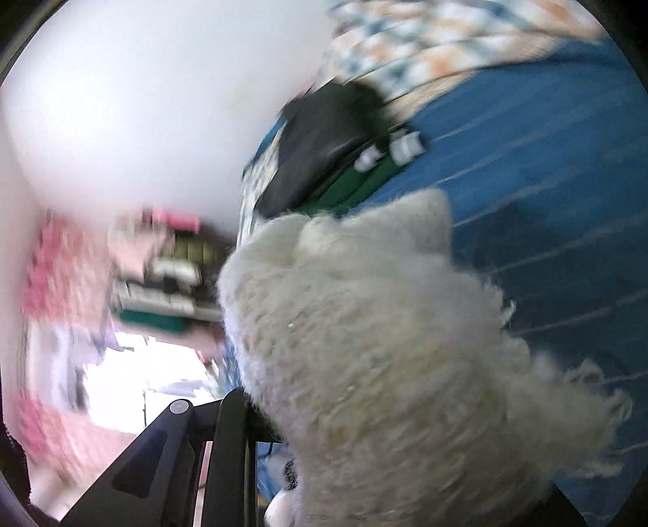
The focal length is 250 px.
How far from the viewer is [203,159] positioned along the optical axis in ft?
3.796

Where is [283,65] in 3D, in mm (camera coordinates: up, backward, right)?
(751, -703, -139)

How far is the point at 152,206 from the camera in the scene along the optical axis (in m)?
1.491

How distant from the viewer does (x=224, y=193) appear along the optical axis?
4.795 ft

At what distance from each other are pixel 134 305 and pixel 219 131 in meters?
1.299

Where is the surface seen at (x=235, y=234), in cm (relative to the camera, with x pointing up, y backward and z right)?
(29.1, -199.0, -70.3)

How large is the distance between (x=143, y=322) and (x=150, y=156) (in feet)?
3.682

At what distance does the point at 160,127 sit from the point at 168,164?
0.919ft

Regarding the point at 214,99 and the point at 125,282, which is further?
the point at 125,282

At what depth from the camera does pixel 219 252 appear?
2130mm

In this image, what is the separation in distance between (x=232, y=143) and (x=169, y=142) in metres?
0.345

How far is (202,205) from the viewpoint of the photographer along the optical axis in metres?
1.567

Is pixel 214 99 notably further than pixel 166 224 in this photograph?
No

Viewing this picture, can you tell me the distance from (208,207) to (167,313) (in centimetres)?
80.5

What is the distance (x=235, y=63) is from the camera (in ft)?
2.189

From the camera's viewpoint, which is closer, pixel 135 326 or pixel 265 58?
pixel 265 58

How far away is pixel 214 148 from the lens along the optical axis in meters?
1.093

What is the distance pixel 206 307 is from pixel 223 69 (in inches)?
55.88

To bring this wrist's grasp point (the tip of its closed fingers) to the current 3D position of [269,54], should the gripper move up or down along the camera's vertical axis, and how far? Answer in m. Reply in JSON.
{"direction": "up", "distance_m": 0.806}

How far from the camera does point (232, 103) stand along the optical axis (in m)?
0.850

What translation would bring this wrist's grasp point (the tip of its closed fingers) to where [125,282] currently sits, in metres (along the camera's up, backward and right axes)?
(-0.055, -1.275, -1.391)

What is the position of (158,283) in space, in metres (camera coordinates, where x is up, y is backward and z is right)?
(-0.095, -1.493, -1.126)

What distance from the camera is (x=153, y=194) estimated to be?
1.370m

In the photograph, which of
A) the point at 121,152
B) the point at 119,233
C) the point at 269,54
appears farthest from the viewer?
the point at 119,233

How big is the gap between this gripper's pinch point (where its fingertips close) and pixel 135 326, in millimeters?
1892

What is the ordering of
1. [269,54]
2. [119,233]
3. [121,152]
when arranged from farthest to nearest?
[119,233], [121,152], [269,54]
